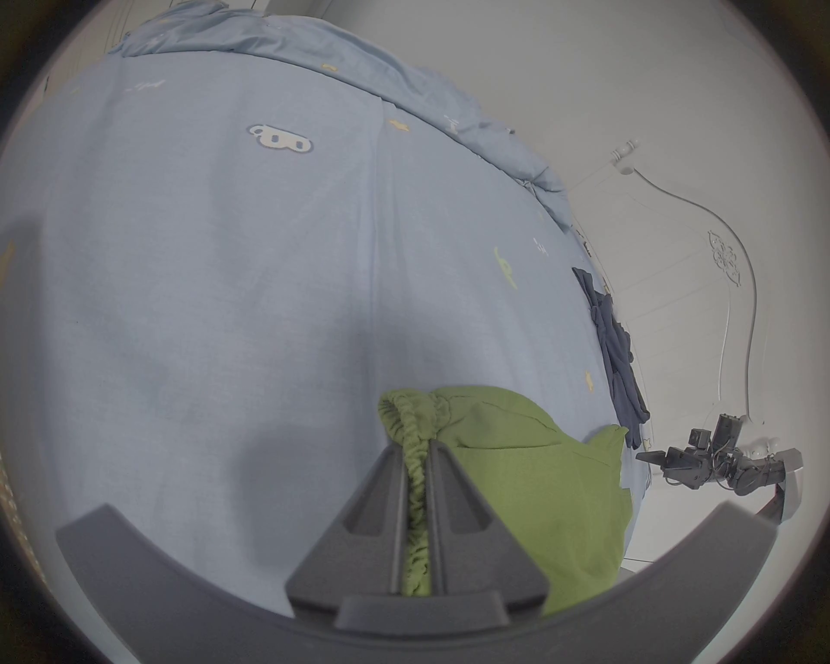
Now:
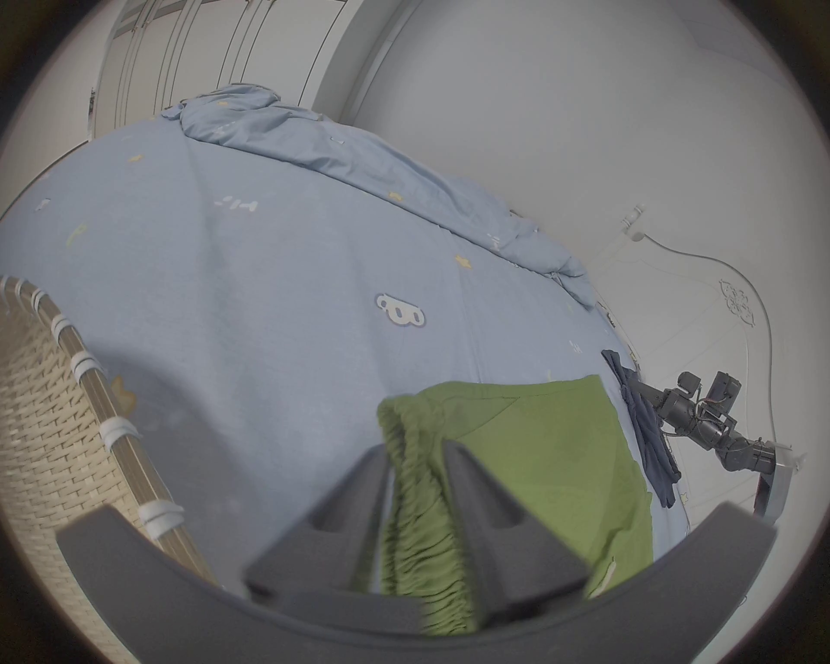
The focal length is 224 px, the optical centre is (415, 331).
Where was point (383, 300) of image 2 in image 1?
[259, 128]
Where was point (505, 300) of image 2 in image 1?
[450, 170]
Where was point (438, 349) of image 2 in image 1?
[317, 174]
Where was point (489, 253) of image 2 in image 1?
[444, 134]
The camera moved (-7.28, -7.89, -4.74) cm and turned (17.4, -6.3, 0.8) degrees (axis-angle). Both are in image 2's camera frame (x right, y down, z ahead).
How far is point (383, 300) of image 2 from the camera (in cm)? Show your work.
Match in image 1: (259, 128)
Lens distortion: too large to triangulate
Depth by eye ~ 20.7 cm
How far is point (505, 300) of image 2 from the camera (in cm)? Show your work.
Match in image 1: (450, 170)
Lens distortion: too large to triangulate
Depth by eye ~ 35.0 cm
